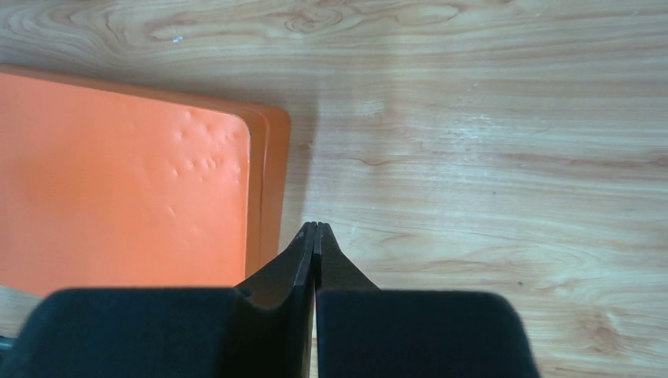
depth reading for the surface at <610, 235>: 0.257m
the surface at <636, 147> observed depth: 0.239m
depth reading for the surface at <588, 101>: 0.238m
camera range to the surface at <666, 247>: 0.251m
